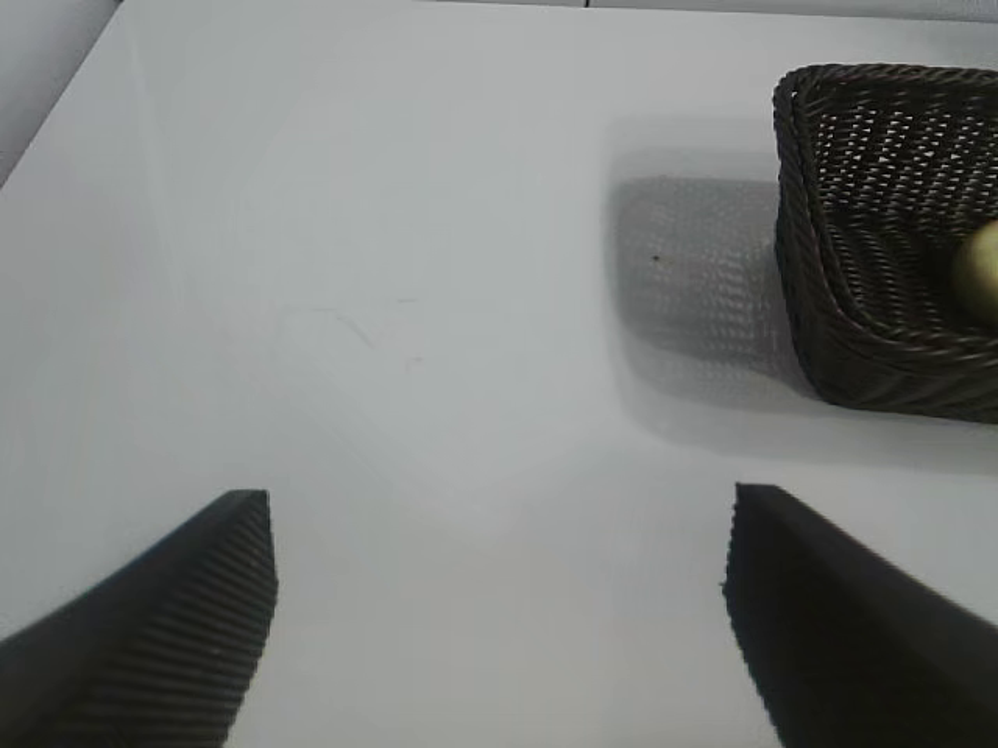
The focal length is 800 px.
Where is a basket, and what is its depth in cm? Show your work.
Location: (889, 147)
Edge pixels: (885, 66), (885, 410)
Span in the image = 410 - 66 = 344 px
Real span ≈ 18.5 cm
Distance = focal length × real span / span in the image = 800 × 18.5 / 344 = 43.0 cm
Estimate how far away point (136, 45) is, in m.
0.595
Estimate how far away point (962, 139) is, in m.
0.453
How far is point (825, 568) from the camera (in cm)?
9.4
